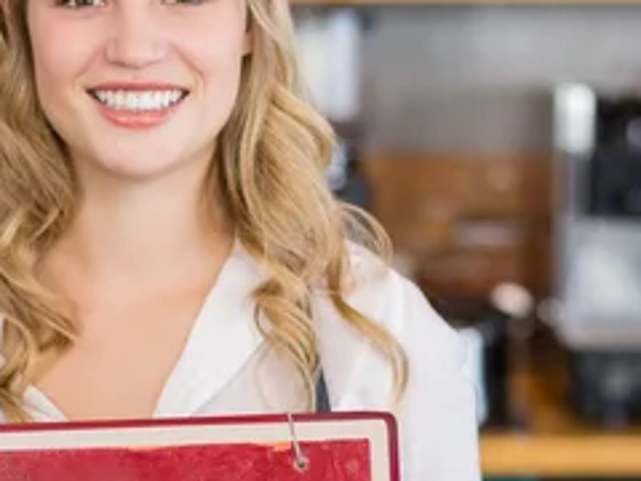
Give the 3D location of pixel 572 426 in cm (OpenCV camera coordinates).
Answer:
(47, 35, 344)

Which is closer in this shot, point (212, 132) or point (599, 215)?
point (212, 132)

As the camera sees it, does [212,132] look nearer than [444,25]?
Yes

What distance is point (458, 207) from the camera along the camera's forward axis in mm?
4261

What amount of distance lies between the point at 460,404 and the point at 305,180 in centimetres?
23

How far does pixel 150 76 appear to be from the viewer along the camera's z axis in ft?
4.68

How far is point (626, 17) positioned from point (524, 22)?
23cm

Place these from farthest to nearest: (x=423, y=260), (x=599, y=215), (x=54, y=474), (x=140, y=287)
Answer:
(x=423, y=260) > (x=599, y=215) > (x=140, y=287) > (x=54, y=474)

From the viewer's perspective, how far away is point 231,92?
1.49 meters

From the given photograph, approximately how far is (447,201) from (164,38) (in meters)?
2.87

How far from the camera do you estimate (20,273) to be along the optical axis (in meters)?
1.54

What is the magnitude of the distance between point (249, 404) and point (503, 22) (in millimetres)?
2809

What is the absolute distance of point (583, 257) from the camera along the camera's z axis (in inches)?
144

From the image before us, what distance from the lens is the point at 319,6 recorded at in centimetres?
406

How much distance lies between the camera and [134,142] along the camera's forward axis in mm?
1442

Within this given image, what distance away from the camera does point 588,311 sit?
11.9 ft

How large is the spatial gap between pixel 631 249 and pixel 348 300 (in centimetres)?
217

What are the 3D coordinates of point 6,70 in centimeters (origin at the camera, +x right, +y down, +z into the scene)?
(-26, -14, 158)

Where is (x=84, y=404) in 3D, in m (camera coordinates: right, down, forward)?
(-0.19, 0.13, 1.51)

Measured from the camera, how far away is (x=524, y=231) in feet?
14.0

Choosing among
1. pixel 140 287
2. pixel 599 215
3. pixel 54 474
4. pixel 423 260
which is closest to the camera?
pixel 54 474

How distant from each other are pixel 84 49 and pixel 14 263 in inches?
8.5

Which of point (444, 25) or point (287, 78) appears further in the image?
point (444, 25)
